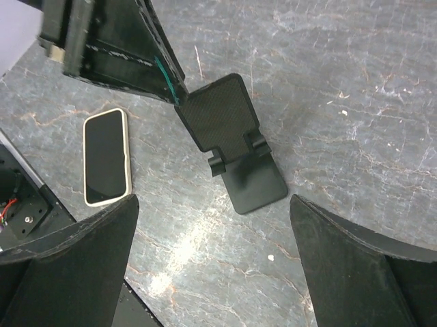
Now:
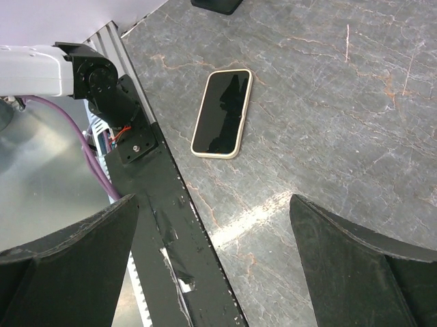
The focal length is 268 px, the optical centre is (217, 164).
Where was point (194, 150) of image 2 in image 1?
[88, 202]
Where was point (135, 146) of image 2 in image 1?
[27, 218]
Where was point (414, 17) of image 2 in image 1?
[243, 30]
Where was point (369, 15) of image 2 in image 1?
[209, 34]
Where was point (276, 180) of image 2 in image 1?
[172, 206]
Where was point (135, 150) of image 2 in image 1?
[28, 221]
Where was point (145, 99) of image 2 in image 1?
[26, 163]
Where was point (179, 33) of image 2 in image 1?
[44, 85]
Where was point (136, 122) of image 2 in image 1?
[22, 192]
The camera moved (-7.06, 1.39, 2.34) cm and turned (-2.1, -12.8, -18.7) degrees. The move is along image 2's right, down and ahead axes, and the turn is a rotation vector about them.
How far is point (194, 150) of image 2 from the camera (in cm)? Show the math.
In image 1: (88, 202)
Lens distortion: small
Without the rotation = (88, 202) rotated by (2.1, 12.8, 18.7) degrees = (152, 159)
Disparity in x = 152 - 194 = -42 px
Pixels from centre = 152 - 217 = -65 px
Depth = (focal length * move right - pixels from centre * move ahead) / disparity = (268 * (-7.06) - (-65) * 2.34) / (-42) = (-1892.08 - (-152.1)) / (-42) = -1739.98 / (-42) = 41.4 cm
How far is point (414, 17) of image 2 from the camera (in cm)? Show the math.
In image 1: (243, 30)
Lens distortion: small
Without the rotation = (243, 30) rotated by (2.1, 12.8, 18.7) degrees = (354, 35)
Disparity in x = 354 - 414 = -60 px
Pixels from centre = 354 - 217 = 137 px
Depth = (focal length * move right - pixels from centre * move ahead) / disparity = (268 * (-7.06) - 137 * 2.34) / (-60) = (-1892.08 - 320.58) / (-60) = -2212.66 / (-60) = 36.9 cm
